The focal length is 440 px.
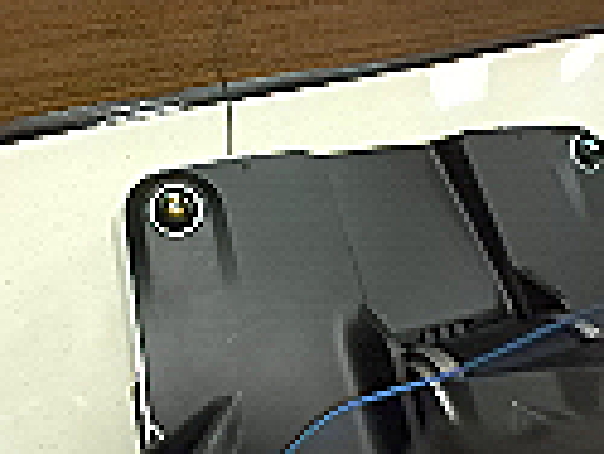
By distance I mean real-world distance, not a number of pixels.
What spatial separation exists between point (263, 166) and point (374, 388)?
261 mm

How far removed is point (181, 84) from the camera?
0.795m

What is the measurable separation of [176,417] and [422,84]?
73.6cm

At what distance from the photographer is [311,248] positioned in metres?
0.470

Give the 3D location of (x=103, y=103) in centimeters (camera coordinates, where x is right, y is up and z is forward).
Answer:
(-34.5, 21.5, 76.4)

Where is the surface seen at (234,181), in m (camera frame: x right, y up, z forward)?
(-0.074, 0.050, 0.479)

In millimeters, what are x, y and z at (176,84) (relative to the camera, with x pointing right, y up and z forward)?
(-227, 258, 794)

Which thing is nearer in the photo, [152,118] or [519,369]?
[519,369]

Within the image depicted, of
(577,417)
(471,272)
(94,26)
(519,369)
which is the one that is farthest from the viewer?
(94,26)

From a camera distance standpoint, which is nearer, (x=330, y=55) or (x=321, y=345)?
(x=321, y=345)

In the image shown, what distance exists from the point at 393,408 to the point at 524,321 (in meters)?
0.154

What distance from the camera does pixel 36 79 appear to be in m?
0.750

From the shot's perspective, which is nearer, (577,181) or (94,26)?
(577,181)

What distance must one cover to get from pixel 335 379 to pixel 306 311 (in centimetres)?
7.1

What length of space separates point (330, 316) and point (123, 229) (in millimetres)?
225

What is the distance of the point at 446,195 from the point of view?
0.573m

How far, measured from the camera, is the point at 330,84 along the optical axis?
2.871ft

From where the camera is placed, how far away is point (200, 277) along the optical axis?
0.439 metres

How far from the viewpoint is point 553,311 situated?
0.497m

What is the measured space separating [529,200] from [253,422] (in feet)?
1.410

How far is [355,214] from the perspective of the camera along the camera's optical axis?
530 mm

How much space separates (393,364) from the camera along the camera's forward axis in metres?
0.403

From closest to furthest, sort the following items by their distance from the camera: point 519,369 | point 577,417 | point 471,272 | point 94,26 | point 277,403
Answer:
point 577,417 → point 519,369 → point 277,403 → point 471,272 → point 94,26
